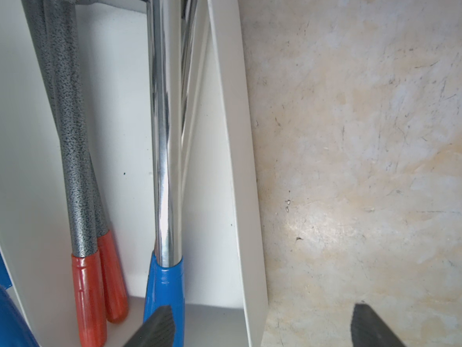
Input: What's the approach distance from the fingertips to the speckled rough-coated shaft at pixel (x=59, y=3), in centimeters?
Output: 17.9 centimeters
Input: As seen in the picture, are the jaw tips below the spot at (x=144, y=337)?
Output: No
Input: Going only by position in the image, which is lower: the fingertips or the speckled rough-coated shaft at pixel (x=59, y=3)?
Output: The fingertips
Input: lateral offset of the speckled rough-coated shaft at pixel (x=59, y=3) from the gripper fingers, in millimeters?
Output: Left: 169 millimeters
